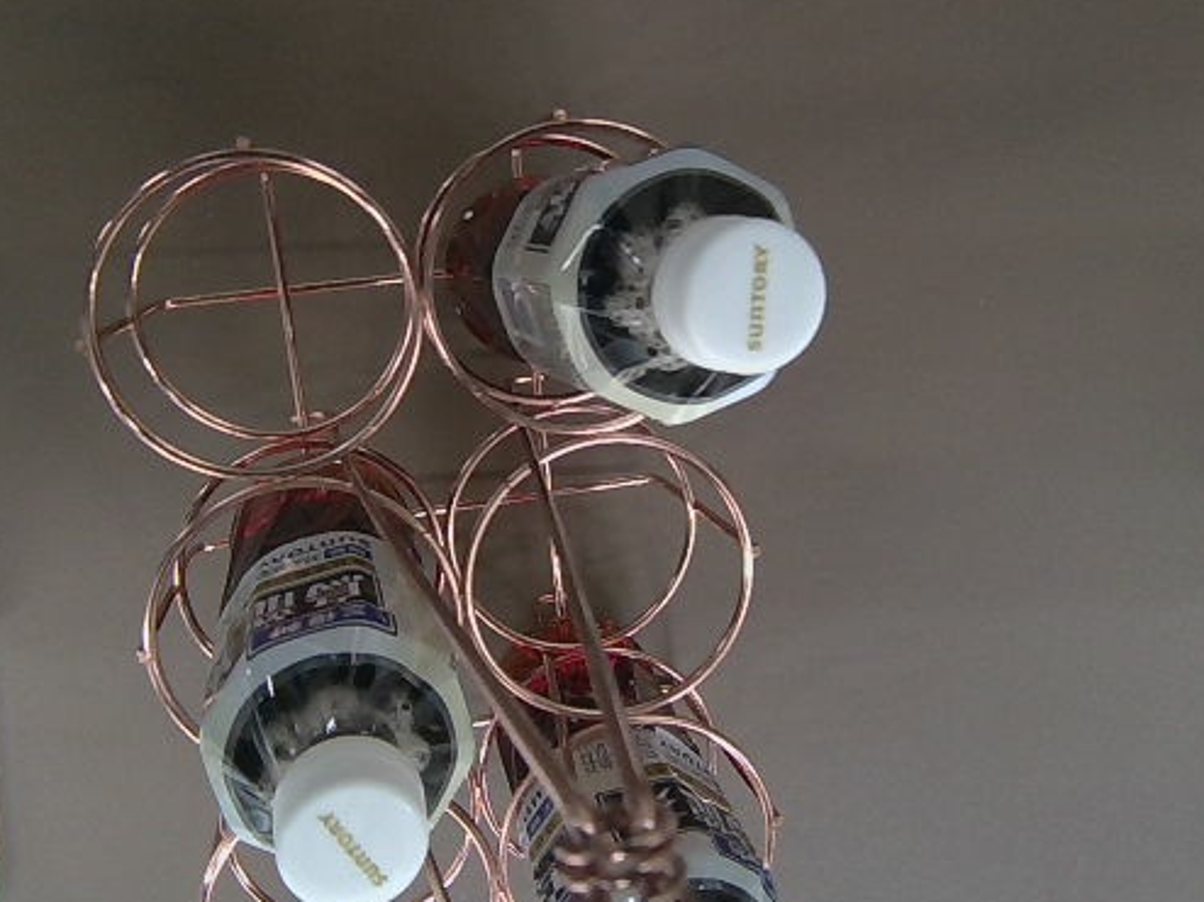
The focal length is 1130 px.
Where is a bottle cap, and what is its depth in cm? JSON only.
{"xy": [352, 822], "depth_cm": 23.1}
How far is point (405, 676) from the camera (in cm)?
26.7
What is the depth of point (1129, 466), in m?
0.449
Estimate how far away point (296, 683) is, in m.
0.264
